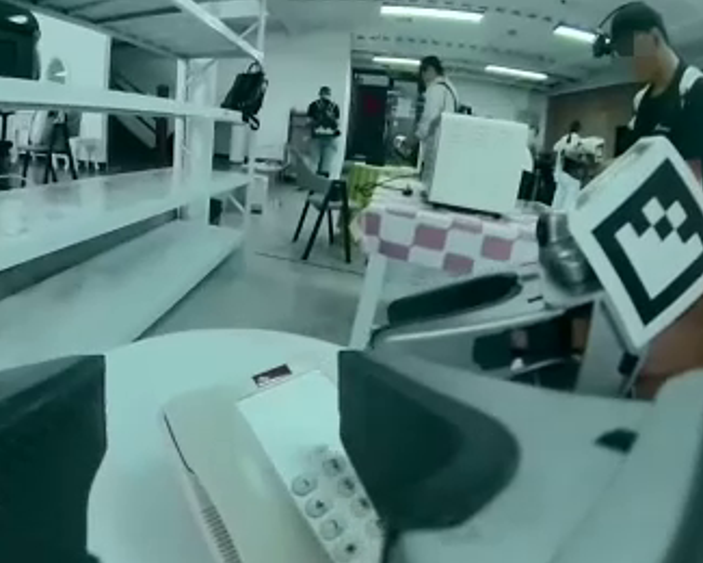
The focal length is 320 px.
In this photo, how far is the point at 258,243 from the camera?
2541 millimetres

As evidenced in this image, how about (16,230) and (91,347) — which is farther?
(91,347)

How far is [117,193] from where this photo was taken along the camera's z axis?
0.986 meters

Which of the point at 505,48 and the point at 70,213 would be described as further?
the point at 505,48

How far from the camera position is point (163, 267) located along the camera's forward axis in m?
1.484

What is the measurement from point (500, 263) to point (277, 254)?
177.8 cm

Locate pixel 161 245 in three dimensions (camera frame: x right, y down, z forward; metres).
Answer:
(-1.104, -0.171, 1.702)

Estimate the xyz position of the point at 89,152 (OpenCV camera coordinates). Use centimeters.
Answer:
(-302.1, -142.6, 276.3)

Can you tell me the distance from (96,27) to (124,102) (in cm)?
83.6

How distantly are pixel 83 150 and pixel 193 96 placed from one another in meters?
2.252

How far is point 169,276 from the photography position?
142.1 cm

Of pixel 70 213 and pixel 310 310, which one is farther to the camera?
pixel 310 310

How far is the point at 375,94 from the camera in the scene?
480.9cm

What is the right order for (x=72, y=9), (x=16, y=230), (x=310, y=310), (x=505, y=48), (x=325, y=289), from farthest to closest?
(x=505, y=48)
(x=325, y=289)
(x=310, y=310)
(x=72, y=9)
(x=16, y=230)

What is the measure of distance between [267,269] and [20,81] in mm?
1859

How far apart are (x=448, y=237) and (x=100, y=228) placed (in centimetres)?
96.1

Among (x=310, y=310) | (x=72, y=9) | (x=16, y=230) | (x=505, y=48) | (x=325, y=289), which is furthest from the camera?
(x=505, y=48)

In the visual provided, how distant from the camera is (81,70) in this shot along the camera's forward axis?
7.716 ft

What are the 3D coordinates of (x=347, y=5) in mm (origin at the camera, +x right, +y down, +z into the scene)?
(251, -3613, 3526)

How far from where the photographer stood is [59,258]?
1113 mm

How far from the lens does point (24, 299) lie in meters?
0.884

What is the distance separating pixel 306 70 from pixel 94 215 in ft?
15.980

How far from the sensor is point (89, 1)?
630mm
